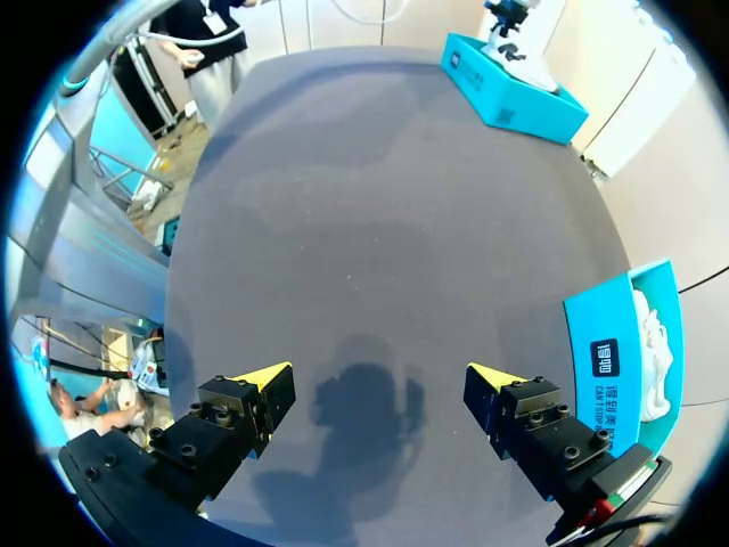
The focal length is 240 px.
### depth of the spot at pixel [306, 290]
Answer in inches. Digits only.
11.7

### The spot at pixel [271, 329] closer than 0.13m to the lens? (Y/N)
N

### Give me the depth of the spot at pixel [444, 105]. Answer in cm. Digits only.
43.8

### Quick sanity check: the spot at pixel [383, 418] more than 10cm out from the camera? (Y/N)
Y

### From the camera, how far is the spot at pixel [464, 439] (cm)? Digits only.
24.8

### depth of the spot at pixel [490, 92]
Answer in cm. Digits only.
36.3

